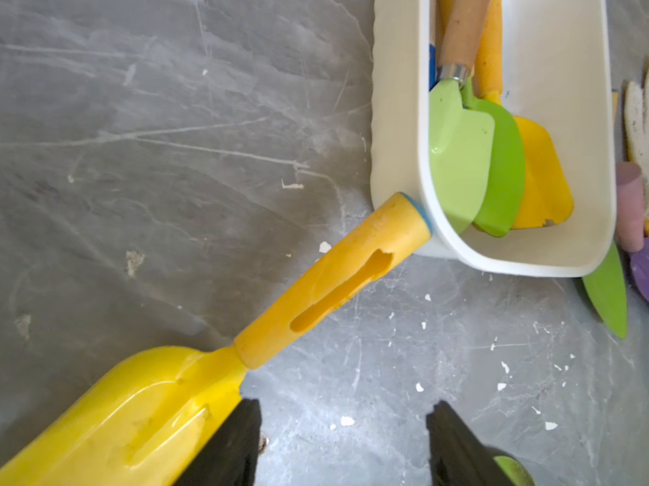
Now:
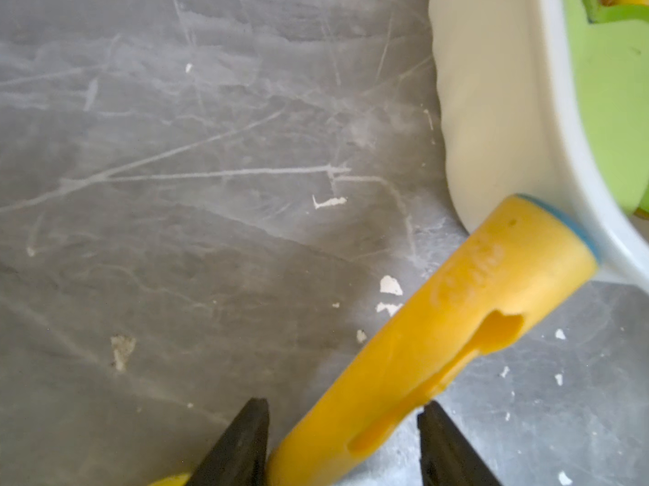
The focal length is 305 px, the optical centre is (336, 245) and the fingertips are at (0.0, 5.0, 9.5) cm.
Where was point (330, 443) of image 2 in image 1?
[283, 321]
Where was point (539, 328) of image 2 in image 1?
[415, 290]
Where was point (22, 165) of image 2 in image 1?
[70, 114]
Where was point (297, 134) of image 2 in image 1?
[276, 135]
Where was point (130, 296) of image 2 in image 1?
[144, 224]
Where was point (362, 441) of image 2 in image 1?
[299, 324]
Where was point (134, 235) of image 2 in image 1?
[151, 182]
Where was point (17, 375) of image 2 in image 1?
[51, 267]
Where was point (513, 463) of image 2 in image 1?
[389, 374]
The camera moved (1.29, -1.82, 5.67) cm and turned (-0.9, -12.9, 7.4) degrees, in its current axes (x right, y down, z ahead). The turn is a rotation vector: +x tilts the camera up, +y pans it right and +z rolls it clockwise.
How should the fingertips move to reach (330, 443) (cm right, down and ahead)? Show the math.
Same point in image 1: (283, 321)
Lens distortion: small
Corrected for the turn = (283, 321) rotated by (0.9, 12.9, -7.4) degrees = (362, 317)
Disparity in y = 317 - 443 = -126 px
Pixels from centre = 317 - 245 = 72 px
Depth = (focal length × move down - pixels from centre × move ahead) / disparity = (305 × (-1.82) - 72 × 5.67) / (-126) = (-555.1 - 408.24) / (-126) = -963.34 / (-126) = 7.6 cm
Right of the camera ≈ -0.2 cm
Down from the camera ≈ 4.7 cm
Offset = (right, down, depth) - fingertips = (-0.2, 4.7, 7.6) - (0.0, 5.0, 9.5) = (-0.2, -0.3, -1.9) cm
Would closing now pinch that exact spot? maybe
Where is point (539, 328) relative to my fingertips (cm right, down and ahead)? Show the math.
Same point in image 1: (415, 290)
Lens distortion: small
Corrected for the turn = (415, 290) rotated by (0.9, 12.9, -7.4) degrees = (499, 273)
Disparity in y = 273 - 328 = -55 px
Pixels from centre = 273 - 245 = 28 px
Depth = (focal length × move down - pixels from centre × move ahead) / disparity = (305 × (-1.82) - 28 × 5.67) / (-55) = (-555.1 - 158.76) / (-55) = -713.86 / (-55) = 13.0 cm
Right of the camera ≈ 8.7 cm
Down from the camera ≈ 3.3 cm
Offset = (right, down, depth) - fingertips = (8.7, 3.3, 13.0) - (0.0, 5.0, 9.5) = (8.7, -1.7, 3.5) cm
Would closing now pinch that exact spot? no
